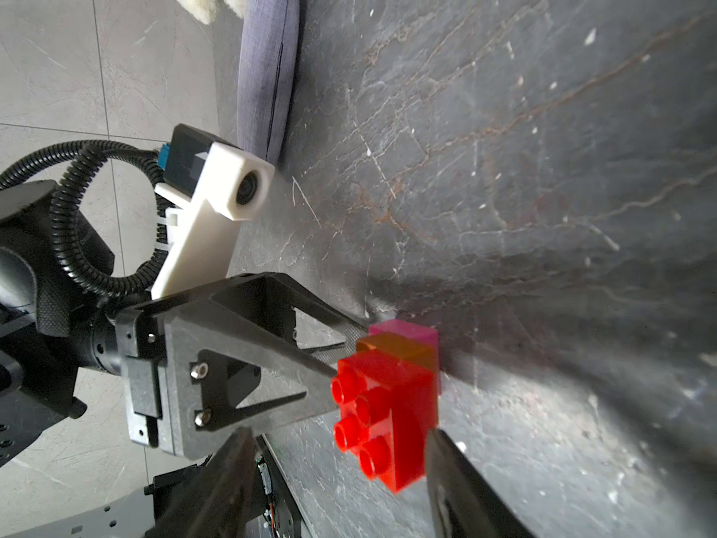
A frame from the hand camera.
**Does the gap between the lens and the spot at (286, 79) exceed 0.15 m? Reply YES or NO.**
YES

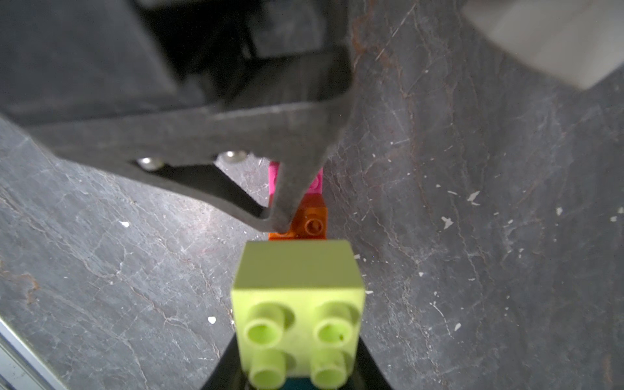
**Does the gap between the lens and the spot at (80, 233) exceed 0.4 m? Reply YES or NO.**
NO

